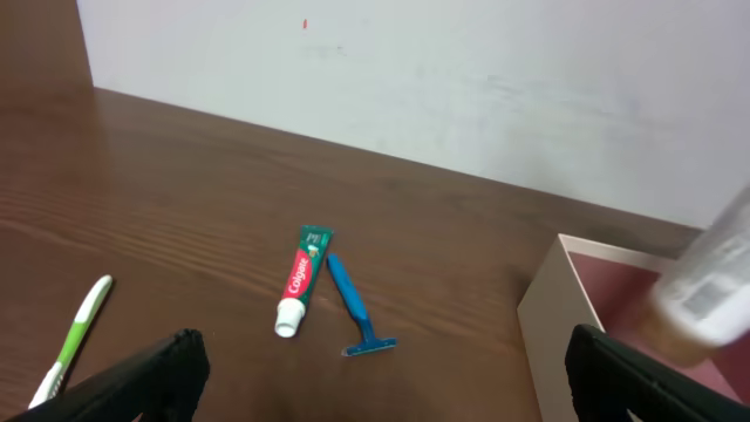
In the pointing direction, the distance still to close between the jaws and the blue razor at (373, 344) is 0.148 m.
The distance from the fingertips to the toothpaste tube at (316, 235) is 0.301 m.
The lateral offset of the green-white toothbrush at (91, 303) from the gripper fingertips is 0.208 m to the left.
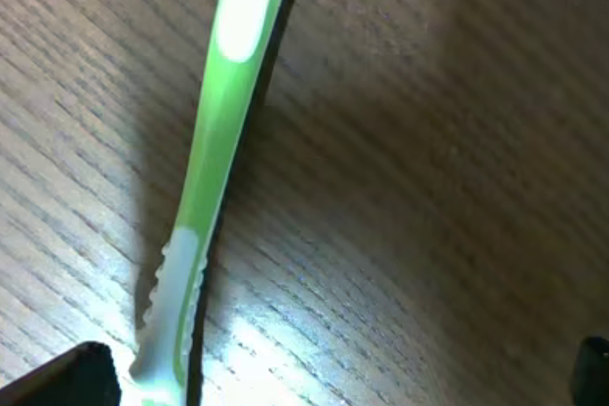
The distance from the fingertips to the translucent green-and-white plastic toothbrush at (160, 386) is 0.034 m.
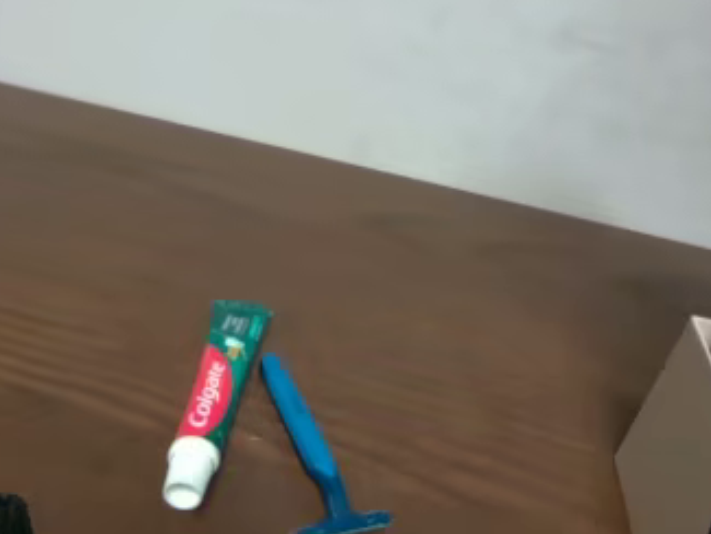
The distance from the fingertips to the blue razor at (346, 521) is 0.209 m.
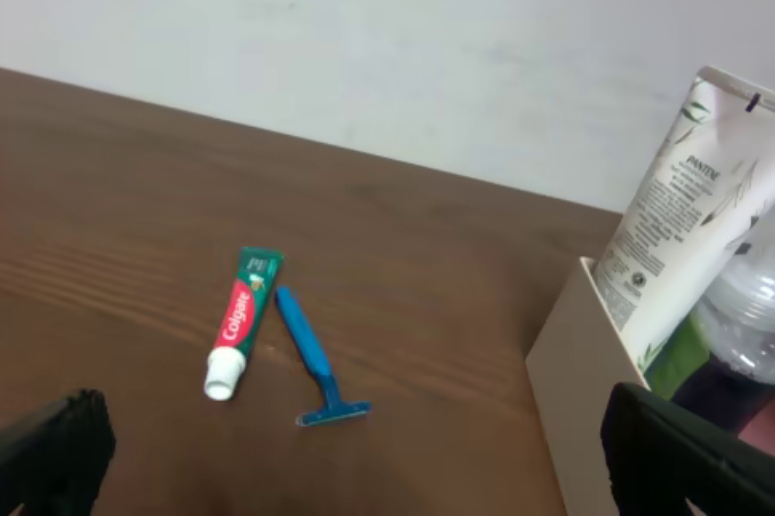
The distance from the fingertips to the blue razor at (338, 409) is 0.209 m.
